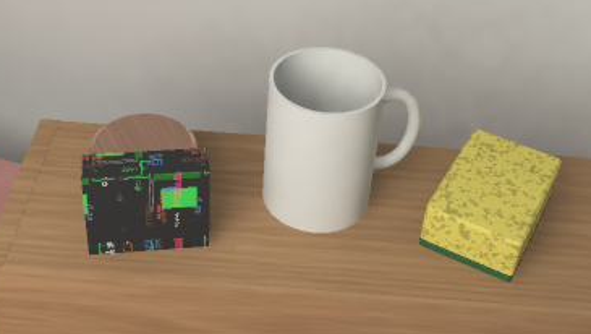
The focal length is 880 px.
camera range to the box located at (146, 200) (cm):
62.1
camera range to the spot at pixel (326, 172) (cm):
64.2
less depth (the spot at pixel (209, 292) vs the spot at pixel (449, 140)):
spot at pixel (209, 292)
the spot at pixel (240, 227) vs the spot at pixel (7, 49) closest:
spot at pixel (240, 227)
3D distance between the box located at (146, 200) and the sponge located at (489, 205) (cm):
25.0
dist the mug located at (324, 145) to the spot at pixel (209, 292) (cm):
13.4
